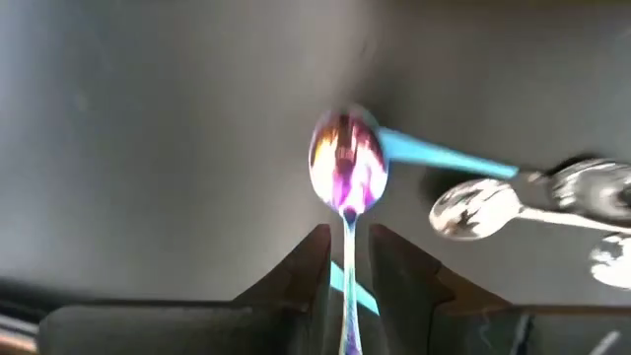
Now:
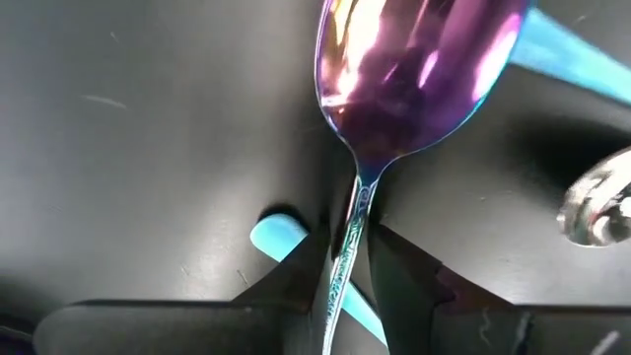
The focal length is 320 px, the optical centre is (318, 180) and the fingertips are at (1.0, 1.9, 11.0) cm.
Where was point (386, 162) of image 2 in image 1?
[356, 213]
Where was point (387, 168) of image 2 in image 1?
[358, 216]
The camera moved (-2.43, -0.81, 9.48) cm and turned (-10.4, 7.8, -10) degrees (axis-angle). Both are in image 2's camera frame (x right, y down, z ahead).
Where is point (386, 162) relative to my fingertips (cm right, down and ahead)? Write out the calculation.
Same point in image 1: (356, 213)
Lens distortion: small
Corrected for the turn = (356, 213) rotated by (10.4, -7.8, 10) degrees = (311, 157)
Shift in x = 311 - 386 = -75 px
Pixels from centre = 311 - 318 = -7 px
Depth = (focal length * move right - pixels from centre * move ahead) / shift = (320 * (-2.43) - (-7) * 9.48) / (-75) = (-777.6 - (-66.36)) / (-75) = -711.24 / (-75) = 9.5 cm
Right of the camera = (x - centre x) * depth / focal length = (386 - 318) * 9.5 / 320 = 2.0 cm
Down from the camera = (y - centre y) * depth / focal length = (162 - 180) * 9.5 / 320 = -0.5 cm
From the fingertips = (right, down, depth) - fingertips = (2.0, -0.5, 9.5) - (1.0, 1.9, 11.0) = (1.0, -2.4, -1.5) cm
Would closing now pinch that exact spot? no
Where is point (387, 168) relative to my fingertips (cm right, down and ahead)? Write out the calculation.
Same point in image 1: (358, 216)
Lens distortion: small
Corrected for the turn = (358, 216) rotated by (10.4, -7.8, 10) degrees = (313, 160)
Shift in x = 313 - 387 = -74 px
Pixels from centre = 313 - 318 = -5 px
Depth = (focal length * move right - pixels from centre * move ahead) / shift = (320 * (-2.43) - (-5) * 9.48) / (-74) = (-777.6 - (-47.4)) / (-74) = -730.2 / (-74) = 9.9 cm
Right of the camera = (x - centre x) * depth / focal length = (387 - 318) * 9.9 / 320 = 2.1 cm
Down from the camera = (y - centre y) * depth / focal length = (168 - 180) * 9.9 / 320 = -0.4 cm
From the fingertips = (right, down, depth) - fingertips = (2.1, -0.4, 9.9) - (1.0, 1.9, 11.0) = (1.1, -2.3, -1.1) cm
Would closing now pinch that exact spot? no
